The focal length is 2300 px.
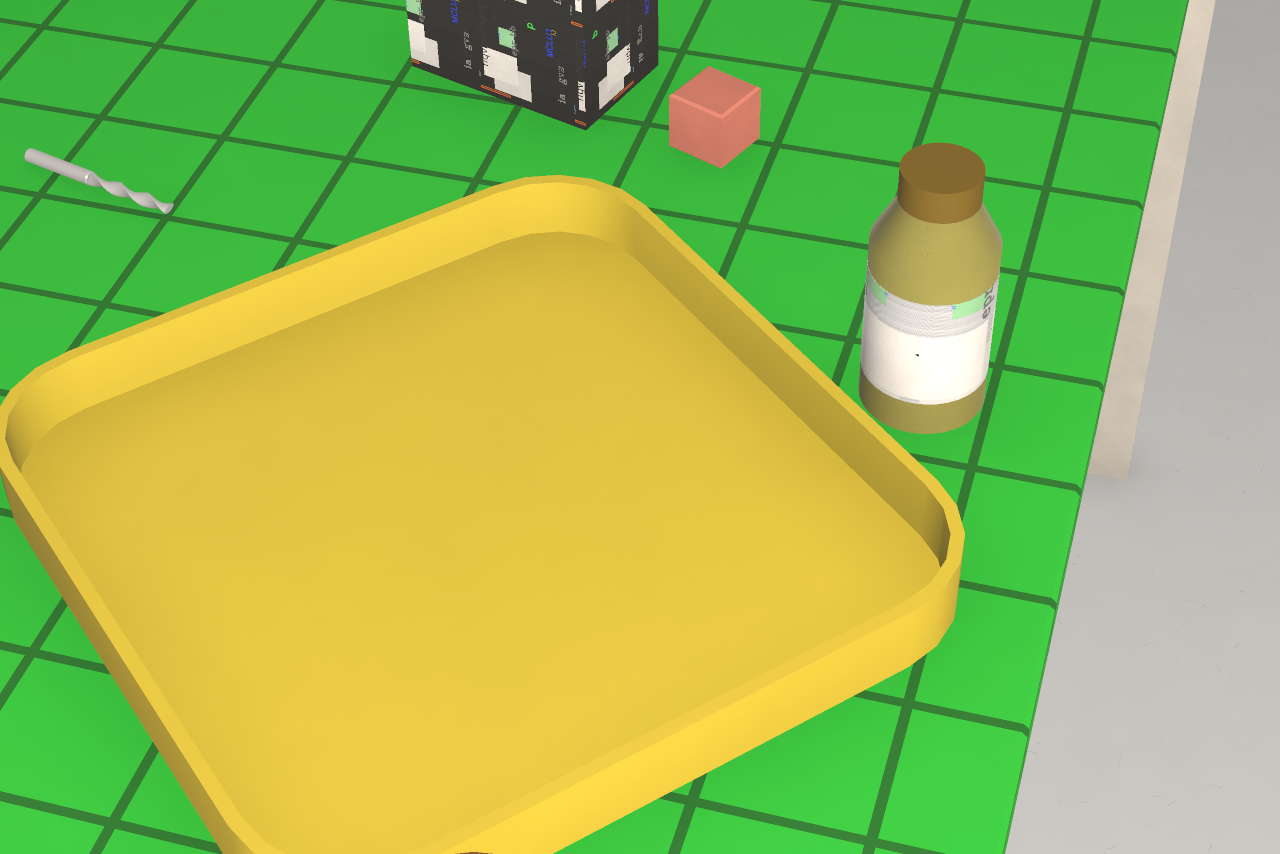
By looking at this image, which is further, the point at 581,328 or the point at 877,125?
the point at 877,125

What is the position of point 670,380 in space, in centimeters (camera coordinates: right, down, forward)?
(1.2, -1.8, 87.7)

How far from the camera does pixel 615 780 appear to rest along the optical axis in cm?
71.6

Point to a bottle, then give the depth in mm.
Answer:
[930,294], 812 mm

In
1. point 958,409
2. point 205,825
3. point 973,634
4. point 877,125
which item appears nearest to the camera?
point 205,825

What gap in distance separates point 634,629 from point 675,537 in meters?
0.05

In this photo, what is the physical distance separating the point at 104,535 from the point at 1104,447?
1046mm

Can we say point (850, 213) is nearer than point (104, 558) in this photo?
No

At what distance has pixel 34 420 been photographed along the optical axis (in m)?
0.85

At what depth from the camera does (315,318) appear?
906mm

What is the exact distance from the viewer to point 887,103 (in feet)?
3.32

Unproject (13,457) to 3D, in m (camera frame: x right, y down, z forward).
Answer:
(-0.227, 0.011, 0.833)

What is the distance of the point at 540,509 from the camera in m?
0.83

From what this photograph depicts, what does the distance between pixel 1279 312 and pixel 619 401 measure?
113.7cm

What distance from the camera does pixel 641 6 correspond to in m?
1.00

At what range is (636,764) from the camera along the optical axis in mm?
717

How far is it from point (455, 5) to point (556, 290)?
15.9cm

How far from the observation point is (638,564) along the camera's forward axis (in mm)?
807
